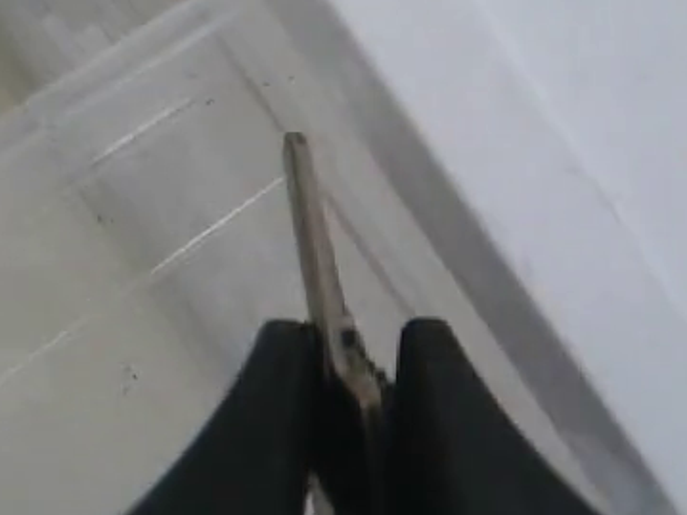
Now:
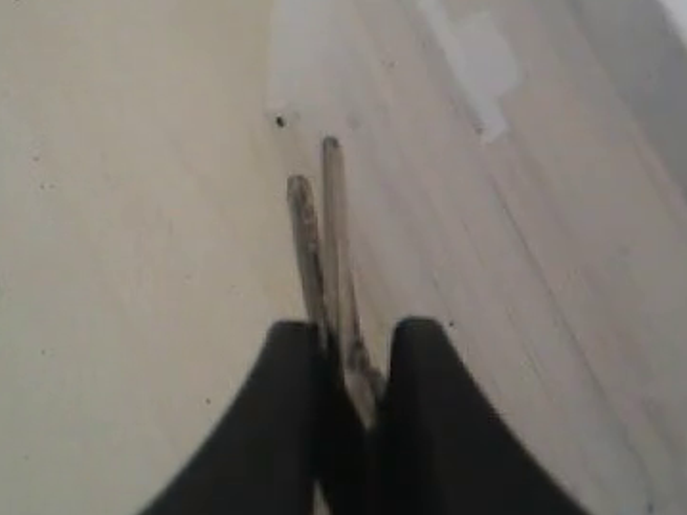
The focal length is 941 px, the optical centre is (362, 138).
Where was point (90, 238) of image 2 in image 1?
out of view
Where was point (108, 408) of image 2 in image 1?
out of view
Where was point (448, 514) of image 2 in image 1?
on the gripper
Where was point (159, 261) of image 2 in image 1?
out of view
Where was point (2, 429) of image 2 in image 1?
out of view
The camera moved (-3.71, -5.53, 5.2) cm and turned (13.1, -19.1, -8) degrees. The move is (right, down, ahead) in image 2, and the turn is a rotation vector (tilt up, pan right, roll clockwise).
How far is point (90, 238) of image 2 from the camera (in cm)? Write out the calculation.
Match in image 1: out of view, so can't triangulate
Depth: about 33.2 cm
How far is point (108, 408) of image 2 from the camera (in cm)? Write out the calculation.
Match in image 1: out of view, so can't triangulate
Depth: about 30.9 cm
